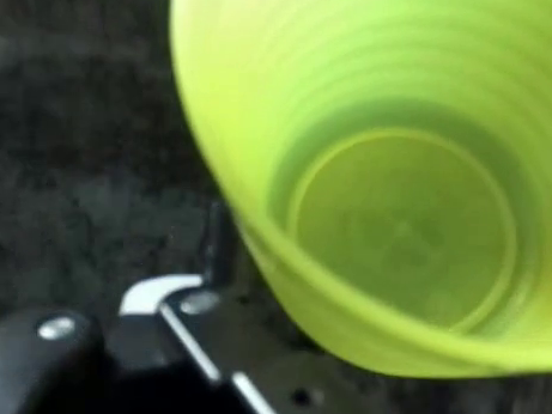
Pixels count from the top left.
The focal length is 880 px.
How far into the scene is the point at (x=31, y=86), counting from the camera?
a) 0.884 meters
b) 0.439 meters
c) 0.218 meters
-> c
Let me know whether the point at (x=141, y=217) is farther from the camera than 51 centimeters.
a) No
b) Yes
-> a
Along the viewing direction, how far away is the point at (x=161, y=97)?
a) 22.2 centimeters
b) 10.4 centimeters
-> a
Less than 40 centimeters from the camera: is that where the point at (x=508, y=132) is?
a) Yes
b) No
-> a
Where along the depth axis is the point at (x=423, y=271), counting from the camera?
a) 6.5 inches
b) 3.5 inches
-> a
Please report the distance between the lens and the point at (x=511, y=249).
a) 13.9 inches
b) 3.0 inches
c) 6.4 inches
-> c
